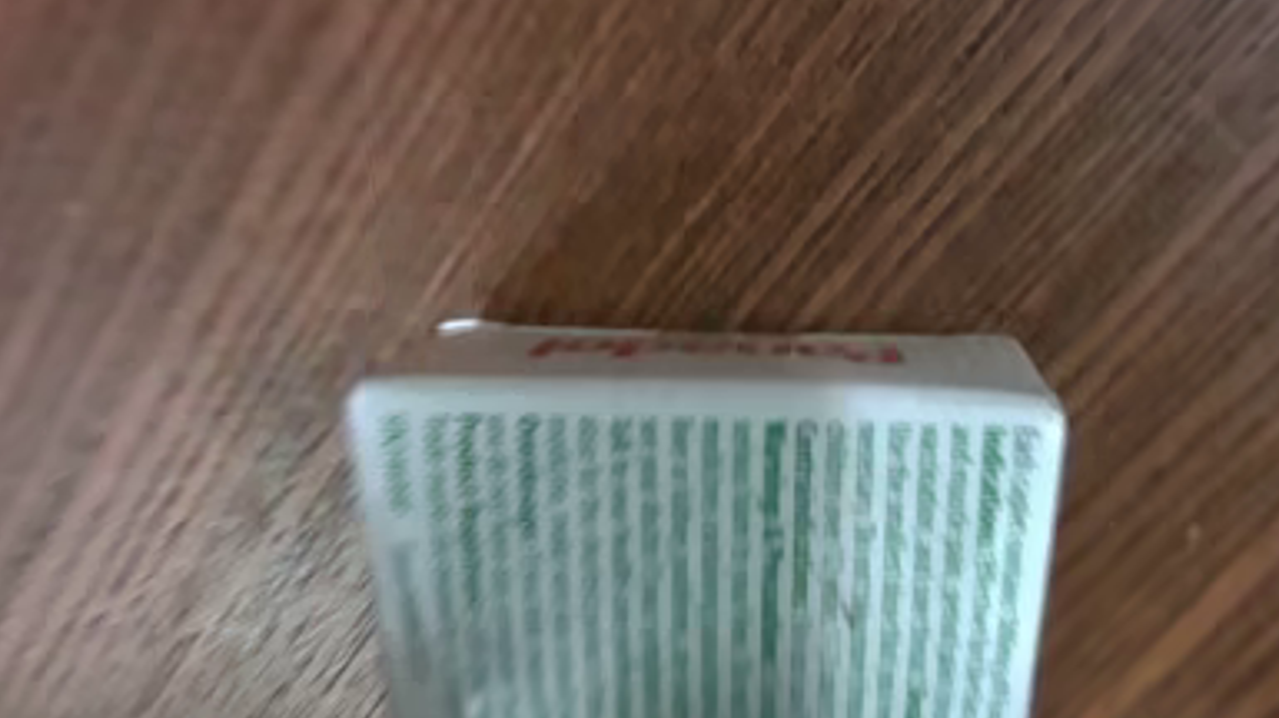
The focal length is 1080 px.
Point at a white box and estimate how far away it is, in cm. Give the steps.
Pixel: (712, 526)
Endpoints: (393, 703), (1028, 703)
Span in the image = 1028 - 393 = 635 px
Actual span: about 4.9 cm
Distance = focal length * actual span / span in the image = 1080 * 4.9 / 635 = 8.3 cm
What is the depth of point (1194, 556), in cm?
10.7
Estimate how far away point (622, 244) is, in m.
0.10
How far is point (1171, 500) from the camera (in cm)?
10.5
